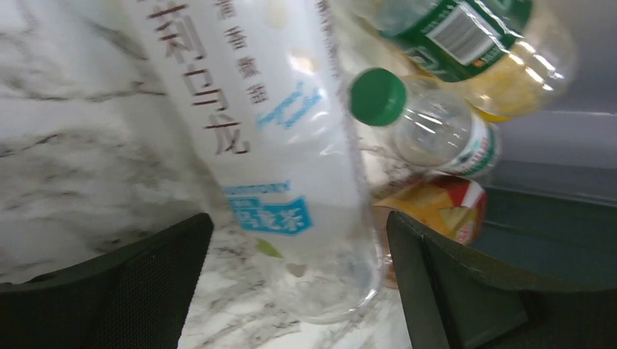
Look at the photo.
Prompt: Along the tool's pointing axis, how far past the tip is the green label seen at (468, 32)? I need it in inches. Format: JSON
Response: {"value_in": 3.1}

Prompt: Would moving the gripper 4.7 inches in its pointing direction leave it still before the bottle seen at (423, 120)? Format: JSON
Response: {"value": false}

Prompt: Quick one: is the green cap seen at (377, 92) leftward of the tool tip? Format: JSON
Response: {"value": false}

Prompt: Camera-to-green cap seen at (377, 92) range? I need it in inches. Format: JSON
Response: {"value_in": 6.9}

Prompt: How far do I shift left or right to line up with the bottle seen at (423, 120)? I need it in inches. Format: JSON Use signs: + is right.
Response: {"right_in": 3.4}

